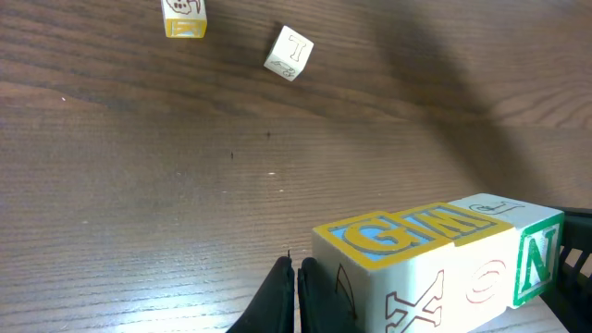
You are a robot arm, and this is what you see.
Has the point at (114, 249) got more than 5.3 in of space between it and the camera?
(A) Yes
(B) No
A
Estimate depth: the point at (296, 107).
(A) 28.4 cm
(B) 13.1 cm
A
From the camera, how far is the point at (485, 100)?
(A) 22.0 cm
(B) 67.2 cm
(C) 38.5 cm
C
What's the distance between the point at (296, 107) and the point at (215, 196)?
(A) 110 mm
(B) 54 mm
A
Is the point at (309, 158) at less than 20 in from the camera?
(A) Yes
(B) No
A
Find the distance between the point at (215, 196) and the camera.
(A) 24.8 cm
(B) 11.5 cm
A
